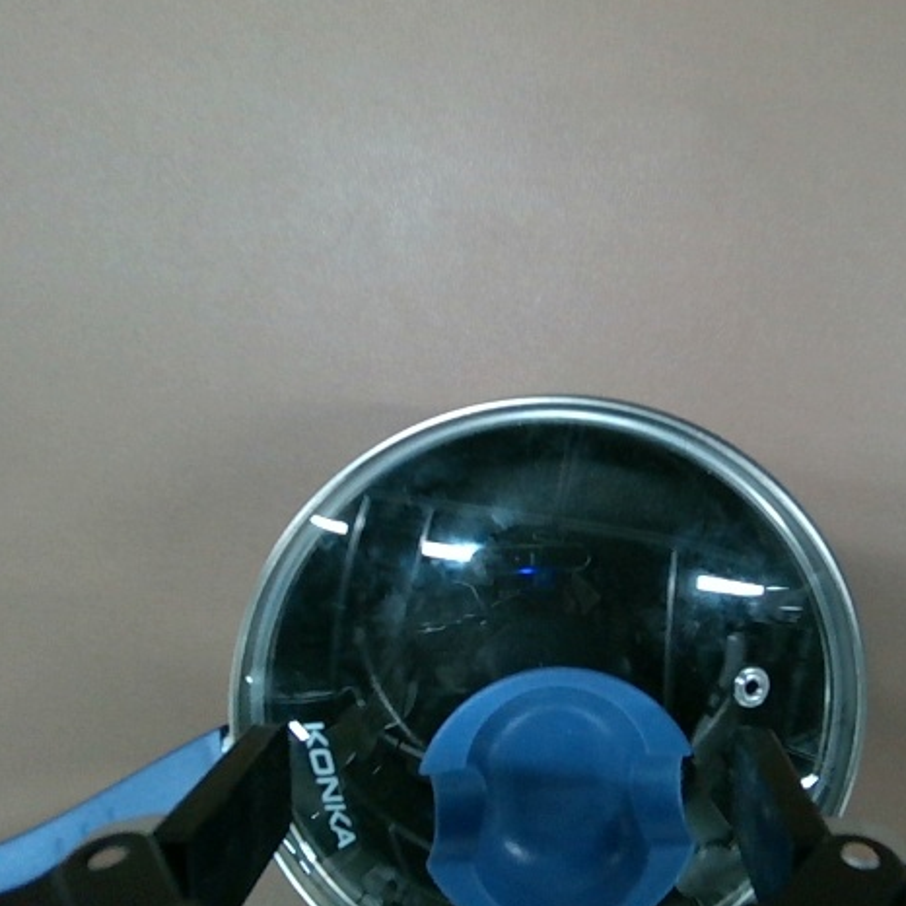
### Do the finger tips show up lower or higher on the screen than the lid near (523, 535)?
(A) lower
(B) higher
(A)

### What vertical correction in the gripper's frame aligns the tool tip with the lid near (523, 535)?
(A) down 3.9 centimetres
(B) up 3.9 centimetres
(B)

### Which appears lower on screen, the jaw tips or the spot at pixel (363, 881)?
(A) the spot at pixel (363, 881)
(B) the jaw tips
(A)

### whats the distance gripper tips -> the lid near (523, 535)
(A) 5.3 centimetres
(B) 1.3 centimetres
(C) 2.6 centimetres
(A)

